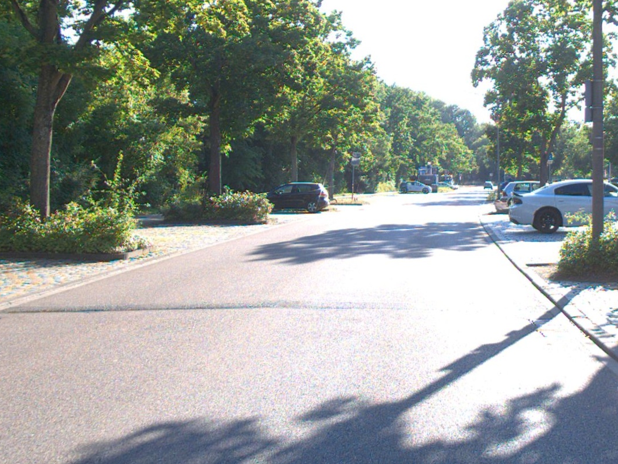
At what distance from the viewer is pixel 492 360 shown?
28.3 feet

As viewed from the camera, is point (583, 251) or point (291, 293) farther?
point (583, 251)

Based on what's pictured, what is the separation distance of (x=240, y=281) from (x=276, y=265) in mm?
2820

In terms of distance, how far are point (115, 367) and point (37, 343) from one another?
1.87 meters

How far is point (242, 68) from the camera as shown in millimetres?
35149

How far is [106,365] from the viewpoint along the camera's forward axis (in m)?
8.50

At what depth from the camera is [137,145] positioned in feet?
148

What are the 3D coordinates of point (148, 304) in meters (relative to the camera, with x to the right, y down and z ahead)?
(-2.10, 0.91, 12.81)

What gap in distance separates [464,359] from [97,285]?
8.70m

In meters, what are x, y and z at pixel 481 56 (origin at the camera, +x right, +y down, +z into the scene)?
(8.11, -7.85, 43.52)

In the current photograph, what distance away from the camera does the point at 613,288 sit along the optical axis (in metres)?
13.4

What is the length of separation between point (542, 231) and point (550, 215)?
0.85 meters

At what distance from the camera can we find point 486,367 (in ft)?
26.8

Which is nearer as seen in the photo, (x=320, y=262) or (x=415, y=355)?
(x=415, y=355)

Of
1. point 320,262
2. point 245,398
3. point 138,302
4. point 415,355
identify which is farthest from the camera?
point 320,262

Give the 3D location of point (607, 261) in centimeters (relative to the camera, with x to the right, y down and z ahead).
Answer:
(478, 46, 1475)

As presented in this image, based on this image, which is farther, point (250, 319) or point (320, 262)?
point (320, 262)

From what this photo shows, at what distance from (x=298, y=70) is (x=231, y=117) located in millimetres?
3438

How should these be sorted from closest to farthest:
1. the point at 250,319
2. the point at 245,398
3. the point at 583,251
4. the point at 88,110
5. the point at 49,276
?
1. the point at 245,398
2. the point at 250,319
3. the point at 583,251
4. the point at 49,276
5. the point at 88,110

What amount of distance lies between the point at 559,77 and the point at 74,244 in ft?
87.5

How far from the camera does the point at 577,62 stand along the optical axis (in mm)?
41066

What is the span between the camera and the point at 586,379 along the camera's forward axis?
757cm

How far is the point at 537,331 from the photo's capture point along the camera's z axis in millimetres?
10235
